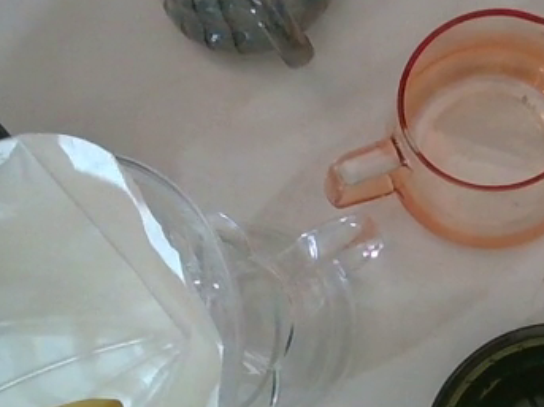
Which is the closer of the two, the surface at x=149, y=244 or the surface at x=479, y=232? the surface at x=149, y=244
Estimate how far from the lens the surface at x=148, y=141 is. 37.6 centimeters
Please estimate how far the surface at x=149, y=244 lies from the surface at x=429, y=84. 21.2 centimeters
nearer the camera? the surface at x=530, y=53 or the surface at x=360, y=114 the surface at x=530, y=53
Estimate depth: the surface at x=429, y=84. 32.6 centimeters
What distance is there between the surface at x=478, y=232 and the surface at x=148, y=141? 19.6 centimeters
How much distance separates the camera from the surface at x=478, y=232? 30.9 centimeters
